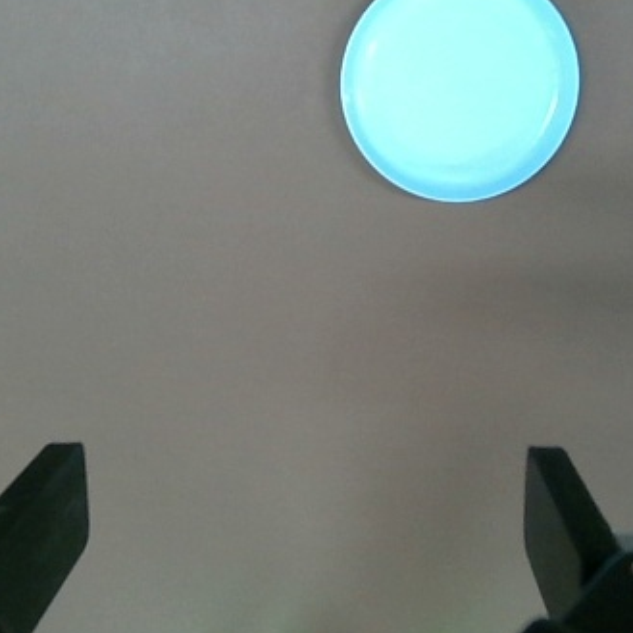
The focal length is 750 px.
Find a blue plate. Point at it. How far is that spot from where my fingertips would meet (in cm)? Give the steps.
Where the fingertips would meet: at (305, 488), depth: about 16.4 cm
Blue plate: at (458, 64), depth: about 59.2 cm
Ahead = object depth - fingertip depth = 59.2 - 16.4 = 42.8 cm
Right of the fingertips: about 9.5 cm
Down from the fingertips: about -17.5 cm
Straight-line distance = sqrt(ahead^2 + right^2 + down^2) = sqrt(42.8^2 + 9.5^2 + (-17.5)^2) = 47.2 cm
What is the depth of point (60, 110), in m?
0.620
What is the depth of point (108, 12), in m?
0.605
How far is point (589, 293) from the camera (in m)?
0.623
